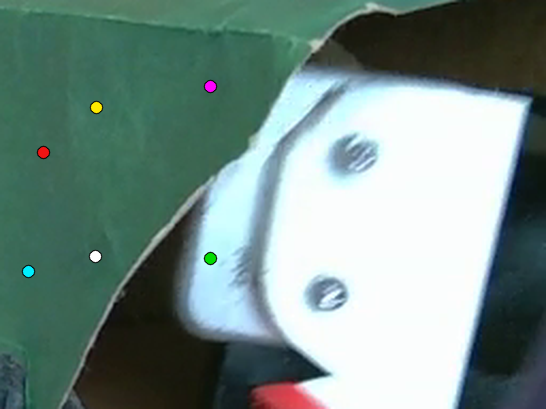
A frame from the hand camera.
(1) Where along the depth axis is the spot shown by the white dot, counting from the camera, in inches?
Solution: 4.8
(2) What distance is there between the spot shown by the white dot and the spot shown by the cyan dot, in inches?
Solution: 0.6
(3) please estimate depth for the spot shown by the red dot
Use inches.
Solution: 5.1
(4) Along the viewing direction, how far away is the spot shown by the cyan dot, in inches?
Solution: 5.1
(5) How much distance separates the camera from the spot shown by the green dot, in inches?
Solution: 5.3
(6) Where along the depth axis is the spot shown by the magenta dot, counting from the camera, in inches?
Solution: 4.3
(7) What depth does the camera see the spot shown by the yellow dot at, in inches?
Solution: 4.8
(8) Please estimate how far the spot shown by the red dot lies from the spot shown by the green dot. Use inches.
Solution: 1.1
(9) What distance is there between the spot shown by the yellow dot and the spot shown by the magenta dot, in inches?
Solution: 0.8
